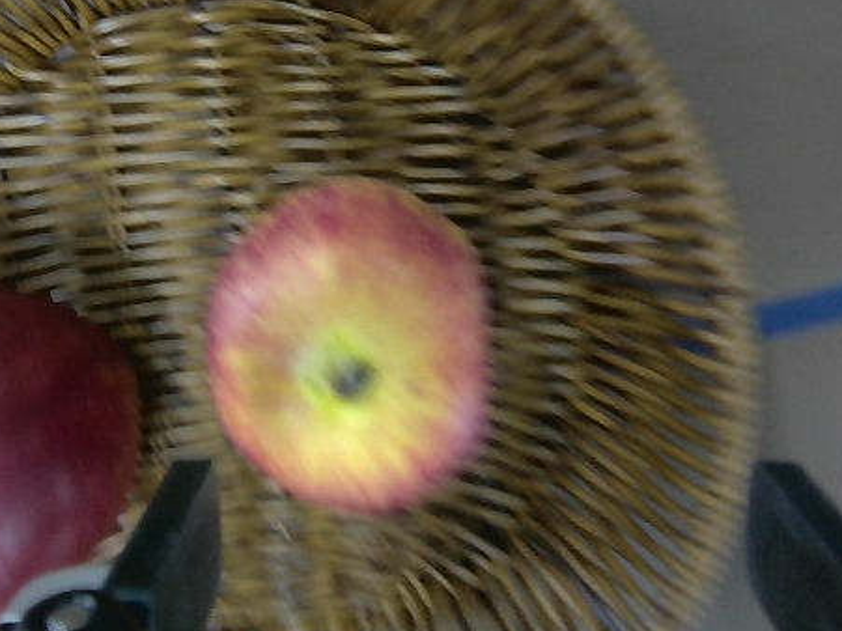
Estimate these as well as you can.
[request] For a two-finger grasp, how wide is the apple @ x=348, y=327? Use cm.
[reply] 5.9
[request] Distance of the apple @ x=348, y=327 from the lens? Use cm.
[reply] 16.5
